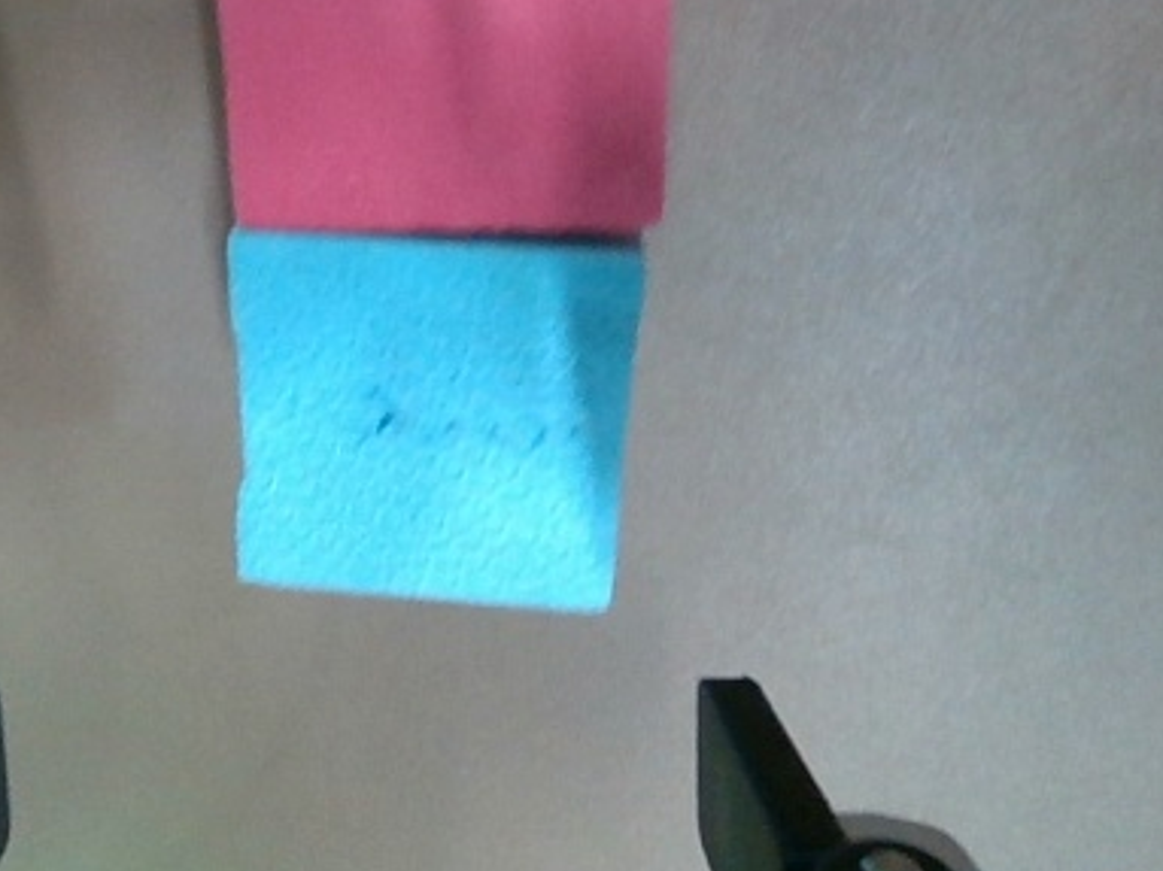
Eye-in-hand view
[request] Measure the width of the light blue block at 432,383 from the image. In centimetres, please. Number only.
[reply] 5.6
[request] depth of the light blue block at 432,383
In centimetres, please. Number only.
[reply] 16.8
